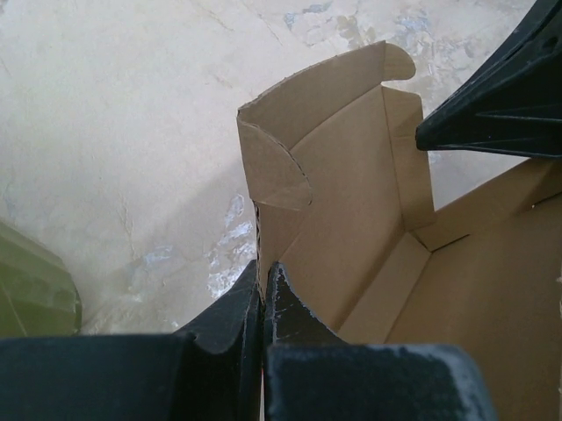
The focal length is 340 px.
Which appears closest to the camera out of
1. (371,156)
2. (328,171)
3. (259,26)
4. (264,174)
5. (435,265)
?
(264,174)

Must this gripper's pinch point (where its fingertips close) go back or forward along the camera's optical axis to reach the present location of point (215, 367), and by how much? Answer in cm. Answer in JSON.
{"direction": "back", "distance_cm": 10.4}

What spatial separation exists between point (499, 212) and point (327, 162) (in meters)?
0.131

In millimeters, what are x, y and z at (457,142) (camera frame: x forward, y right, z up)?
(208, 104, 43)

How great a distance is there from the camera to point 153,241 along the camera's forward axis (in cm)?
28.5

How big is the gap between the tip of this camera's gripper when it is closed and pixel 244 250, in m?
0.144

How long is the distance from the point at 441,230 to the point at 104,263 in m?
0.270

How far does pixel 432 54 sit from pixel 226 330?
423mm

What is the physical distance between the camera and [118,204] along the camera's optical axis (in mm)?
294

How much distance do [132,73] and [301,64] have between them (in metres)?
0.177

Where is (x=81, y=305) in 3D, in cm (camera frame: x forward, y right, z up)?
(25.9, -15.7, -7.1)

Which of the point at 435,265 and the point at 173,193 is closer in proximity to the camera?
the point at 435,265

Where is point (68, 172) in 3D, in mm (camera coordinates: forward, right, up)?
(302, -195, 37)

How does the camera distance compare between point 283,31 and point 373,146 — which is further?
point 283,31

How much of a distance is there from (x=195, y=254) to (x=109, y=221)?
0.080 meters

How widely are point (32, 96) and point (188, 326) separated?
14.26 inches

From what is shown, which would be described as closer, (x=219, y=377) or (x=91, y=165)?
(x=219, y=377)

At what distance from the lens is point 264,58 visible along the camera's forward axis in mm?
370

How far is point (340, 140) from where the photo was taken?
0.646ft

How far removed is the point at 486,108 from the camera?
0.186 m

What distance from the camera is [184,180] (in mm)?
308

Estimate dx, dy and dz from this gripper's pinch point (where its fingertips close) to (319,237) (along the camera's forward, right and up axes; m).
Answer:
(0.036, 0.026, 0.012)

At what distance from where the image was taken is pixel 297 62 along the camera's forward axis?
0.372m

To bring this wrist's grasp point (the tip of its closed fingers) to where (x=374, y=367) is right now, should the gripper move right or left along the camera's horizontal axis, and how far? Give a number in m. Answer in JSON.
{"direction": "right", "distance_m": 0.016}

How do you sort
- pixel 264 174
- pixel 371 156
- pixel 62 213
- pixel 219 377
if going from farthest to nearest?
pixel 62 213
pixel 371 156
pixel 264 174
pixel 219 377

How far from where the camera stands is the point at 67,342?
0.109 ft

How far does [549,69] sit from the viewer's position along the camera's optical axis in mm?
161
